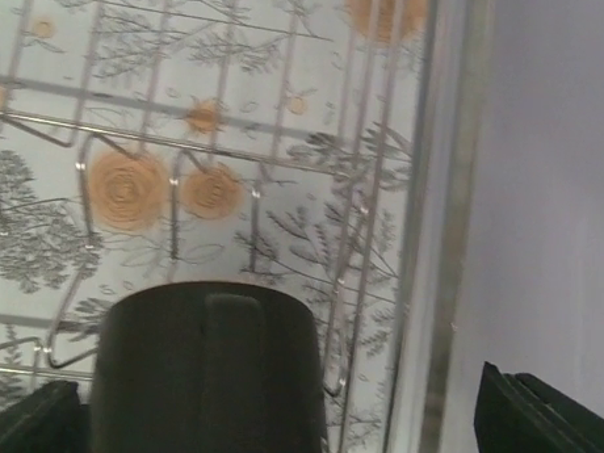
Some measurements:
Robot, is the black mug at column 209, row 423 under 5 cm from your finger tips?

Nope

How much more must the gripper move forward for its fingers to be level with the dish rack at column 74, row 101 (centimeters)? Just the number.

19.8

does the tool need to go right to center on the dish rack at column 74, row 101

Nope

